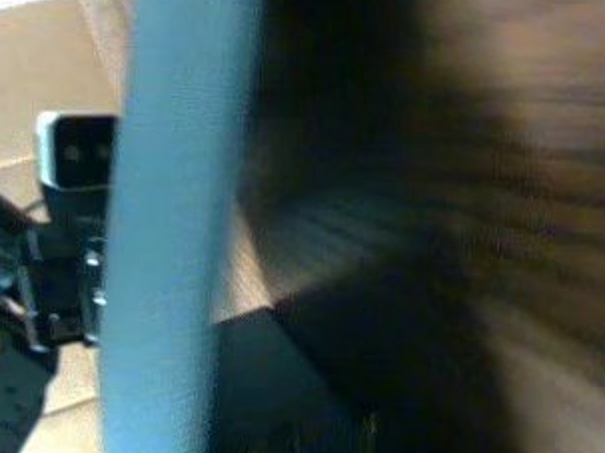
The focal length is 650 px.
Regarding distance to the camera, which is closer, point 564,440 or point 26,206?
point 564,440

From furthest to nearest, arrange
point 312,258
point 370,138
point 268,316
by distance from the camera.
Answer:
point 268,316 → point 312,258 → point 370,138

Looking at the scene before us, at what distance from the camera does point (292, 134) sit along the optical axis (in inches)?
6.47

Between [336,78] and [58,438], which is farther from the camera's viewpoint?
[58,438]

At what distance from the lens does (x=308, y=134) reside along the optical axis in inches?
5.97

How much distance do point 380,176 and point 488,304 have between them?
3.3 cm

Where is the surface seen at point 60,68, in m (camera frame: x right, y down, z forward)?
(-0.359, -0.234, 0.957)

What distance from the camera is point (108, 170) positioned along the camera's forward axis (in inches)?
14.59

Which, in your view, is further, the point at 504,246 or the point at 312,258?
the point at 312,258

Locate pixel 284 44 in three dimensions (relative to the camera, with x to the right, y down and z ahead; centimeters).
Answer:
(-0.4, -4.0, 14.4)

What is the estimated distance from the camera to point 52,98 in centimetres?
96.1

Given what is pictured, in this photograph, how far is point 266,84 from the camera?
0.170 m

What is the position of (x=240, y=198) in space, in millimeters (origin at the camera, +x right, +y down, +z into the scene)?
(-26, -12, 268)

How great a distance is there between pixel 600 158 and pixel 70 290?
0.333m

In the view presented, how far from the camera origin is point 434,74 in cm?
8.8

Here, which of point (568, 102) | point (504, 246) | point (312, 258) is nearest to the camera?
point (568, 102)

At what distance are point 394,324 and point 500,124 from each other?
74 mm

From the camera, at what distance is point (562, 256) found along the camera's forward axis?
0.248 feet

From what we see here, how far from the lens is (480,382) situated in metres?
0.111

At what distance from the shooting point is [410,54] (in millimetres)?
92

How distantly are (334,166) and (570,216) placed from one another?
0.075 meters

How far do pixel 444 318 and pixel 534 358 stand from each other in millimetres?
27
